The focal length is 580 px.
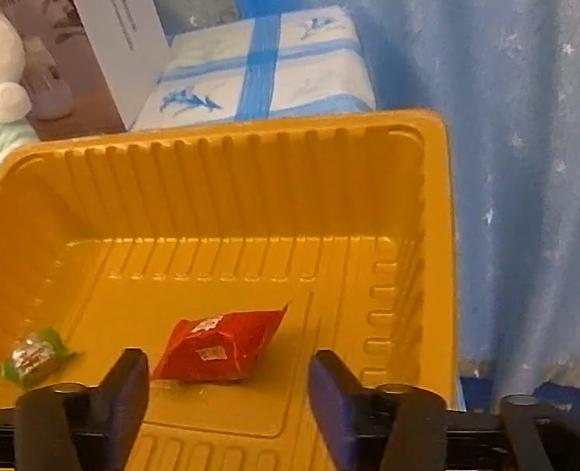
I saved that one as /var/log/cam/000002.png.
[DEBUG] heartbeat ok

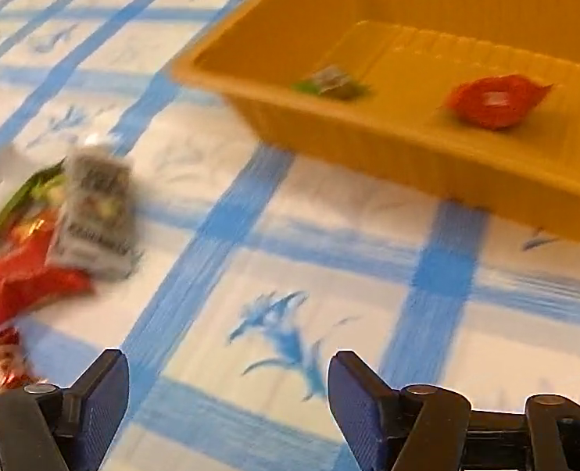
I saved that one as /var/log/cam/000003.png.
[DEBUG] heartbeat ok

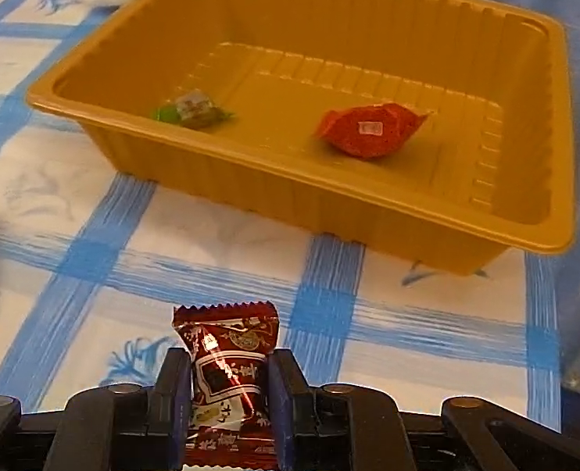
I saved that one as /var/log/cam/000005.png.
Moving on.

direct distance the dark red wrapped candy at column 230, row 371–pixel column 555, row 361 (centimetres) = 19.2
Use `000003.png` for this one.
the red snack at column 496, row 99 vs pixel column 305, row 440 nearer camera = pixel column 305, row 440
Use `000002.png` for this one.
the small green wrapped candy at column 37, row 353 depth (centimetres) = 29.5
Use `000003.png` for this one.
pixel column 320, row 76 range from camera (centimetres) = 37.6
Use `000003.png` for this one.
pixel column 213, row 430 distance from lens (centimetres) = 24.7
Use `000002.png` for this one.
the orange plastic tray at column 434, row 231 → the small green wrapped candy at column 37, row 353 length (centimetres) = 21.6
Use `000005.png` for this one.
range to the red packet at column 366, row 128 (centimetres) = 33.1
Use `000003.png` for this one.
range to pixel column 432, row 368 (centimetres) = 25.2
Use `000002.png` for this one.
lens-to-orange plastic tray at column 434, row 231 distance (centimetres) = 23.9
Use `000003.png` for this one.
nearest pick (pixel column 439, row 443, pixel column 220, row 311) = pixel column 439, row 443
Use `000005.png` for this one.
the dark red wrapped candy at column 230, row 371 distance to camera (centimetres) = 13.9
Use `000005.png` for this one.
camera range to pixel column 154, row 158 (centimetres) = 30.3
